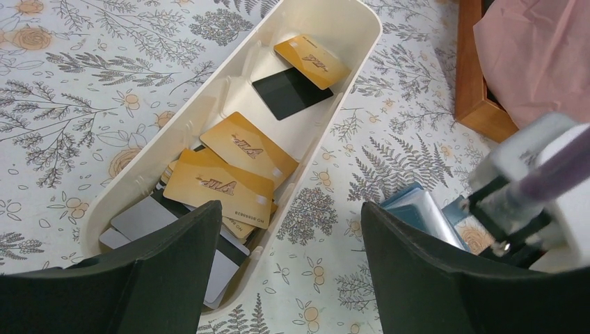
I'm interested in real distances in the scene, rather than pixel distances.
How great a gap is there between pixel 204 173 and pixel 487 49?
38.8cm

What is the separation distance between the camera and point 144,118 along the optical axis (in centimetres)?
27.9

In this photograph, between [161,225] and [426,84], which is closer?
[161,225]

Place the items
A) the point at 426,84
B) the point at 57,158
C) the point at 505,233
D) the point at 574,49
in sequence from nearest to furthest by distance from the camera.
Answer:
the point at 505,233 < the point at 57,158 < the point at 574,49 < the point at 426,84

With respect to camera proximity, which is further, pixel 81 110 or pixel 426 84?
pixel 426 84

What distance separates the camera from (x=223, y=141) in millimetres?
284

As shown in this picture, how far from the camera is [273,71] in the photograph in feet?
1.135

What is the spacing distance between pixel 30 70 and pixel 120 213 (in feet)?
0.591

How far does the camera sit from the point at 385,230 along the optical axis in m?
0.111

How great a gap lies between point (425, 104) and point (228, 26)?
0.277 metres

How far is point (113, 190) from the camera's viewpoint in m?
0.176

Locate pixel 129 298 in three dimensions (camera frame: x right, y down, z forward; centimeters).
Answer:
(-3.8, 2.9, 6.8)

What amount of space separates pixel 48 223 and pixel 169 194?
95 millimetres

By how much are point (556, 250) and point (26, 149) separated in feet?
1.105

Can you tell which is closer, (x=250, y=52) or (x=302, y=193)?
(x=250, y=52)

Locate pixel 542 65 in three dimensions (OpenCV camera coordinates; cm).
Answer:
(29.0, -12.4, 34.9)

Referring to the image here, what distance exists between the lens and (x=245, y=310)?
0.242 meters

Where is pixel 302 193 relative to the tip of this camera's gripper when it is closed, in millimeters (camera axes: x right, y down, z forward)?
(8, 4, 150)

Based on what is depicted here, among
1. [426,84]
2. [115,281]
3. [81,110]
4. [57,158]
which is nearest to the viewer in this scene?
[115,281]

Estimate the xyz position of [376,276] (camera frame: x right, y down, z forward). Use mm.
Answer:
(33, 44, 124)

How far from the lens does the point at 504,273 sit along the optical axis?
0.063 m

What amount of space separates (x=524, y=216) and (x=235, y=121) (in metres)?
0.253

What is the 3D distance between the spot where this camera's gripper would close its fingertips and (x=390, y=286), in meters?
0.061

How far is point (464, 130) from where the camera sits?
415 mm

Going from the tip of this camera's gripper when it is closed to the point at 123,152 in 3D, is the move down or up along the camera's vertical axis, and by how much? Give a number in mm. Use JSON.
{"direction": "up", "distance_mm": 34}

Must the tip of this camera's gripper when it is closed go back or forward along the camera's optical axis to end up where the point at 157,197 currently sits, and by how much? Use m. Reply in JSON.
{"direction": "forward", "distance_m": 0.073}

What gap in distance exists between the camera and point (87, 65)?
0.282 metres
